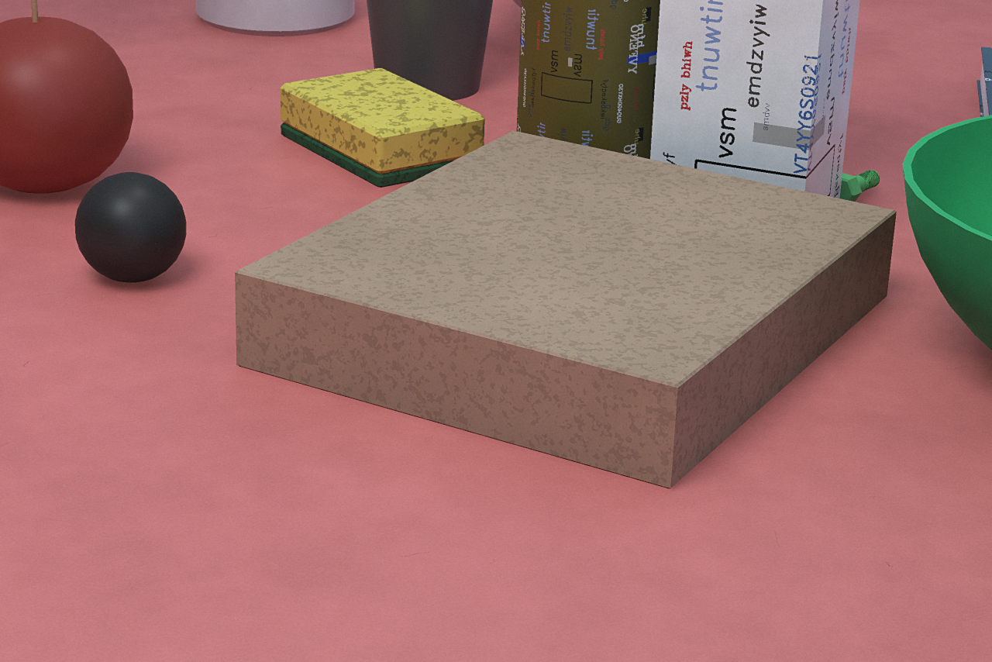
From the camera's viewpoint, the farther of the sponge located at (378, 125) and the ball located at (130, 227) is the sponge.
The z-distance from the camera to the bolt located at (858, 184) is 93 cm.
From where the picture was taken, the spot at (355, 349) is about 73 cm away.
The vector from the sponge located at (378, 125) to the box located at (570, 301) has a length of 24 cm.
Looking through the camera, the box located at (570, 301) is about 73 cm away.
